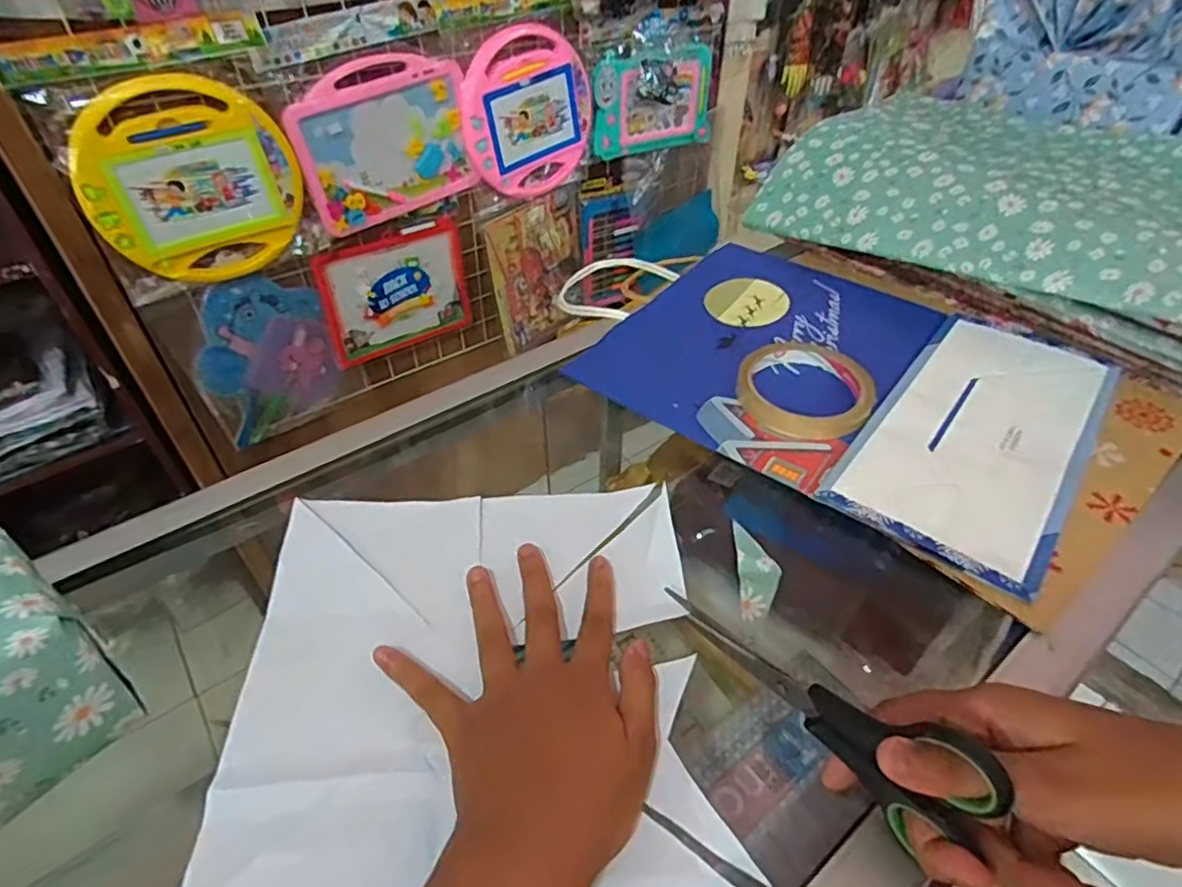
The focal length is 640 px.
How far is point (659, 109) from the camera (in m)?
1.315
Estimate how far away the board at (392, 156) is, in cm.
105.8
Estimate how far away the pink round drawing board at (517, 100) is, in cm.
117.9
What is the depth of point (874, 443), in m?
0.484
